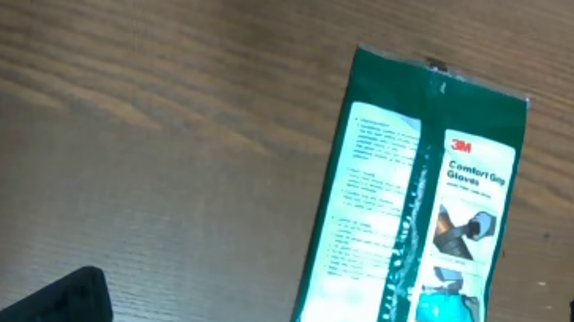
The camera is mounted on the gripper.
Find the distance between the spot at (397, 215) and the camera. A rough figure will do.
~35 centimetres
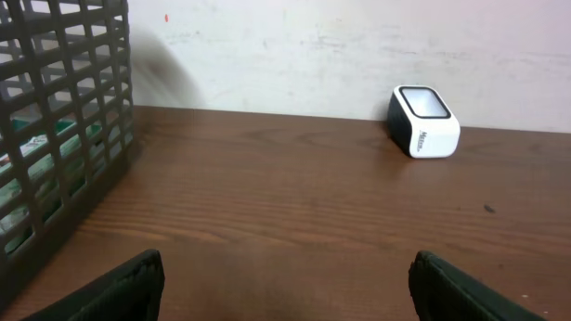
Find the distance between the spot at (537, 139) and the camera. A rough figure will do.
~61 centimetres
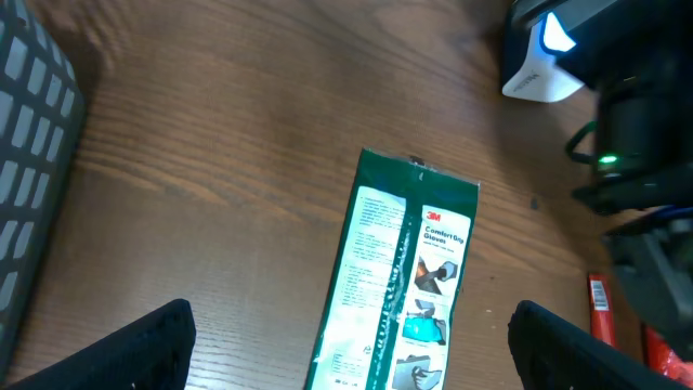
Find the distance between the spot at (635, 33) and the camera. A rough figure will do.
~22 centimetres
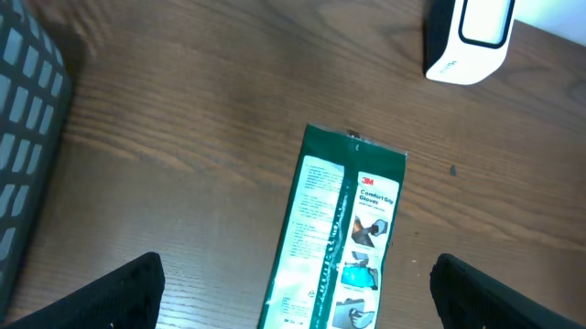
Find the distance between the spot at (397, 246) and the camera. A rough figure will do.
~38 centimetres
